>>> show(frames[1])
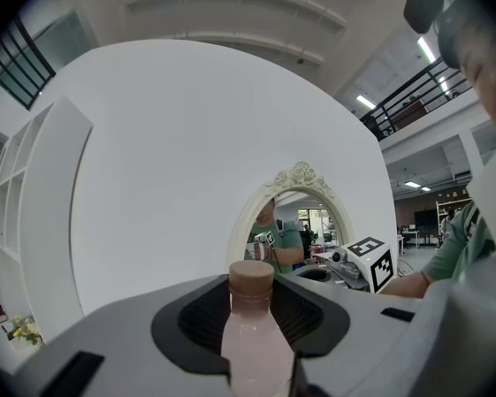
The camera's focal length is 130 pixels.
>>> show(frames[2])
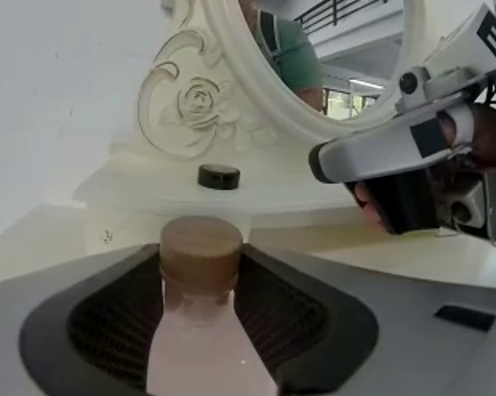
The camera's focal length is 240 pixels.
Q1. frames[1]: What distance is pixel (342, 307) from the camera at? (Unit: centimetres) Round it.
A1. Around 4 cm.

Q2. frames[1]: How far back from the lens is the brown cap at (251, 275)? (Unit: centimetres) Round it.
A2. I'd estimate 9 cm.

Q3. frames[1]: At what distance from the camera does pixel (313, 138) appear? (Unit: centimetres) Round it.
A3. Somewhere near 55 cm.

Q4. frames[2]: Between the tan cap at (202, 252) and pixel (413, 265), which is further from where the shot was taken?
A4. I'd go with pixel (413, 265).

